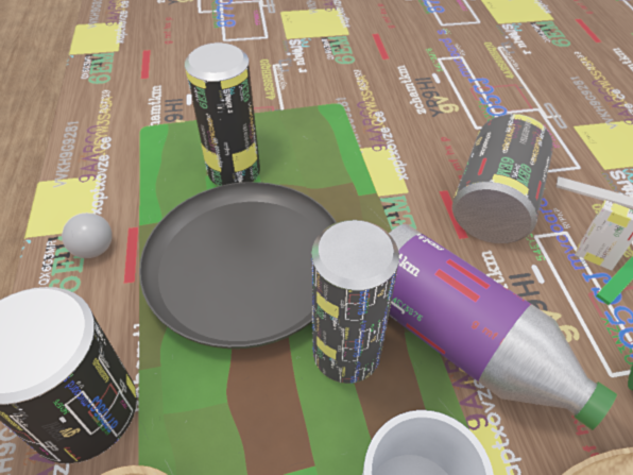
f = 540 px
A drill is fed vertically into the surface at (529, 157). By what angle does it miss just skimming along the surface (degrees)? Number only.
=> 67
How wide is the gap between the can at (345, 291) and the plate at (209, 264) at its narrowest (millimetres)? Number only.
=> 6
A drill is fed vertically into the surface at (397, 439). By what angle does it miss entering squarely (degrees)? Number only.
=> 89
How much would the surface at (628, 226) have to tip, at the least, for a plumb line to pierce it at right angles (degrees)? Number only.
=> 90
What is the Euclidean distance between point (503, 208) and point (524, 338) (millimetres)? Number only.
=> 137
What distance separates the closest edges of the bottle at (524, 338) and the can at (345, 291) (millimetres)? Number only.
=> 9
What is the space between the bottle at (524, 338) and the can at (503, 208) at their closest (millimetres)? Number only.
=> 56
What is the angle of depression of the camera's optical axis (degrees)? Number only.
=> 51
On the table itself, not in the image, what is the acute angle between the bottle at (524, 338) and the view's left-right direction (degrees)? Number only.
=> 43
